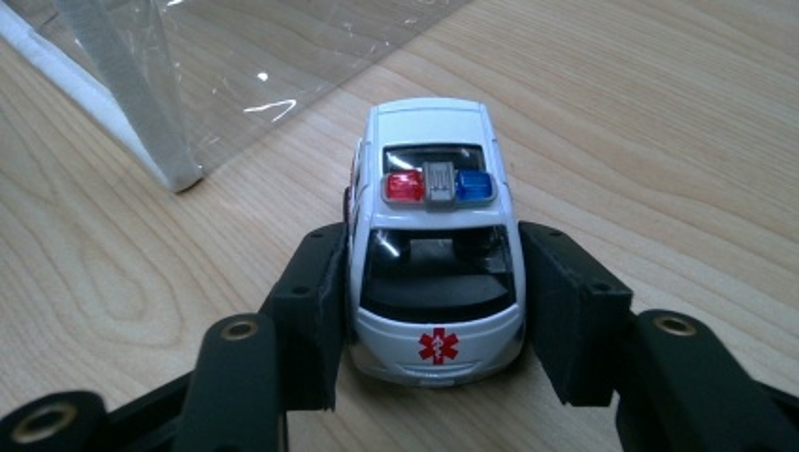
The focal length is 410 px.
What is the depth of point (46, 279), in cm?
11.6
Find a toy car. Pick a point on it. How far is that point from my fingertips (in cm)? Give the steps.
Where the fingertips would meet: pixel (431, 249), depth ≈ 11.2 cm
Toy car: pixel (434, 247), depth ≈ 8.1 cm
Forward = object depth − fingertip depth = 8.1 − 11.2 = -3.1 cm
Right of the fingertips ≈ -0.2 cm
Down from the fingertips ≈ -0.2 cm
Total distance = √(forward² + right² + down²) = √((-3.1)² + (-0.2)² + (-0.2)²) = 3.1 cm
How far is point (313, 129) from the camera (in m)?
0.146
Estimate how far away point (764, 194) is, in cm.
13.0
